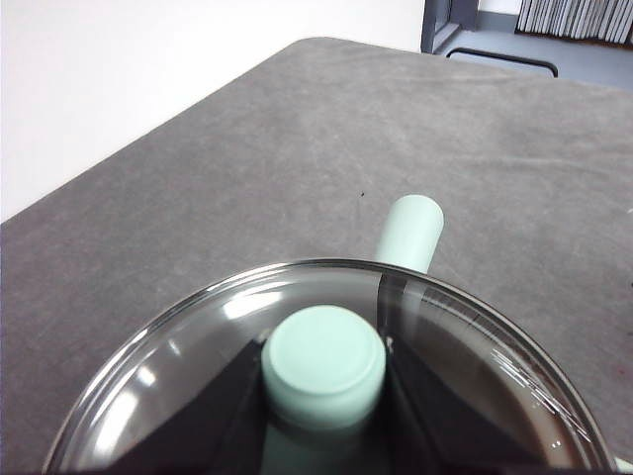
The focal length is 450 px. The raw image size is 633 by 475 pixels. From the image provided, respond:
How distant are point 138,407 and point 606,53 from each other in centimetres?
321.1

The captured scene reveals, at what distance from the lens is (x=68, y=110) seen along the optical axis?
456 millimetres

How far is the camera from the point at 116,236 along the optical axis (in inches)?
16.35

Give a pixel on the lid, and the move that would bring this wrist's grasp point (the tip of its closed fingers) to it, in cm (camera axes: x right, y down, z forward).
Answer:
(199,367), offset (-4.6, 1.7, 3.9)

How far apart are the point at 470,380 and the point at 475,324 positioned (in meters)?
0.020

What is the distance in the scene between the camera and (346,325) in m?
0.115

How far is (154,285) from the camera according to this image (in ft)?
1.217

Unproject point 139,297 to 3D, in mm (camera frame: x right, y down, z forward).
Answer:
(-148, 48, 362)

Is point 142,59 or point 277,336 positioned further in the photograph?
point 142,59

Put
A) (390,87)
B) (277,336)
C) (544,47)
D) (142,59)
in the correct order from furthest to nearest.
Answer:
(544,47), (390,87), (142,59), (277,336)

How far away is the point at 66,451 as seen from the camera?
0.133m

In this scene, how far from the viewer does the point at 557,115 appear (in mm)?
566

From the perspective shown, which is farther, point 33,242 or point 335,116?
point 335,116

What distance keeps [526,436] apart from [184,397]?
4.51 inches

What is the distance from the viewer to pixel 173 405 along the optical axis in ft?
0.513

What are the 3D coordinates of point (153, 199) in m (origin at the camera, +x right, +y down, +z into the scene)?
(-0.172, -0.039, 0.454)

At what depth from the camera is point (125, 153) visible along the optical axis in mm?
515

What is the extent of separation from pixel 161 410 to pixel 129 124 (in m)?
0.448
